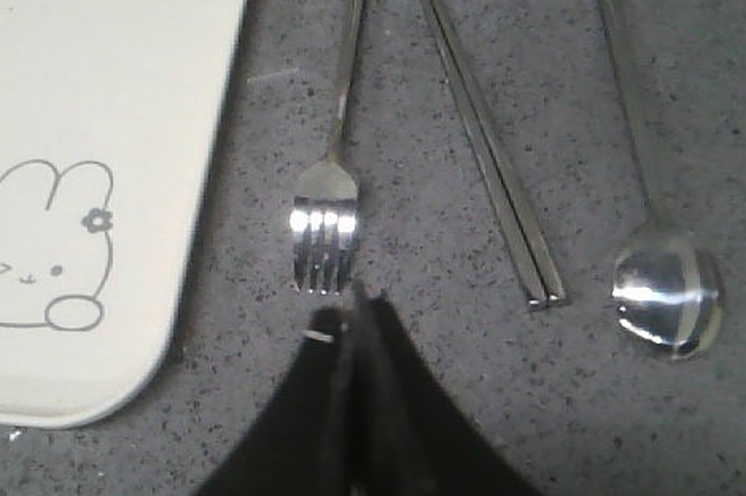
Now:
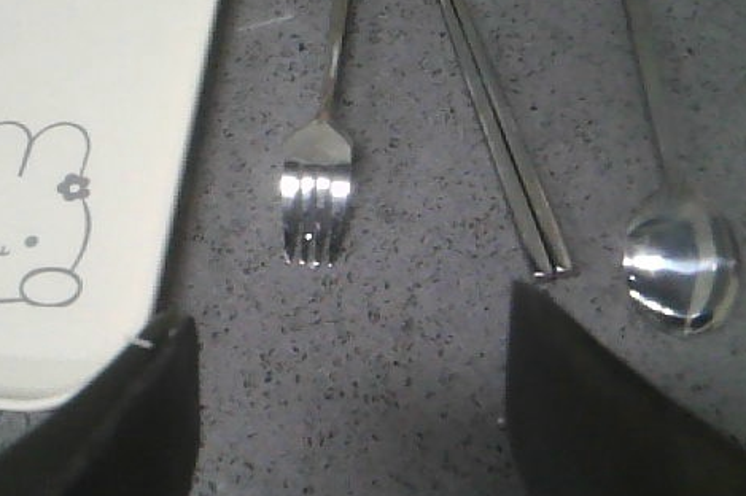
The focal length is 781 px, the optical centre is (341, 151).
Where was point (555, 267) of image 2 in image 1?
[550, 296]
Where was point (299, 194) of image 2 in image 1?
[309, 228]
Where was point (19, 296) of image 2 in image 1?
[45, 321]
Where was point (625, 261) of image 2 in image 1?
[615, 291]
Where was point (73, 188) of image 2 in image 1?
[97, 221]
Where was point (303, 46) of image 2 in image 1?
[312, 92]
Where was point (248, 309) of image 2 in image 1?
[260, 334]
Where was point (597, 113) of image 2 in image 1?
[587, 154]
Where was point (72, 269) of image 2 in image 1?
[95, 296]
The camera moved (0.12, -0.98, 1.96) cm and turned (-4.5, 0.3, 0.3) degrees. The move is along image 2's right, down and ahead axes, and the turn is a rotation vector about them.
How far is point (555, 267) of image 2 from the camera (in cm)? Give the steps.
In image 1: (550, 296)
Lens distortion: small
With the camera's turn undone = (550, 296) rotated by (4.5, -0.3, -0.3) degrees = (544, 232)
Parallax in y = 232 - 267 = -35 px
Pixels from centre = 232 - 151 = 81 px
Depth = (focal length * move down - pixels from centre * move ahead) / parallax = (781 * (-0.98) - 81 * 1.96) / (-35) = (-765.38 - 158.76) / (-35) = -924.14 / (-35) = 26.4 cm
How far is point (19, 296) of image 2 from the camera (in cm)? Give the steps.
In image 1: (45, 321)
Lens distortion: small
With the camera's turn undone = (45, 321) rotated by (4.5, -0.3, -0.3) degrees = (45, 260)
Parallax in y = 260 - 296 = -36 px
Pixels from centre = 260 - 151 = 109 px
Depth = (focal length * move down - pixels from centre * move ahead) / parallax = (781 * (-0.98) - 109 * 1.96) / (-36) = (-765.38 - 213.64) / (-36) = -979.02 / (-36) = 27.2 cm
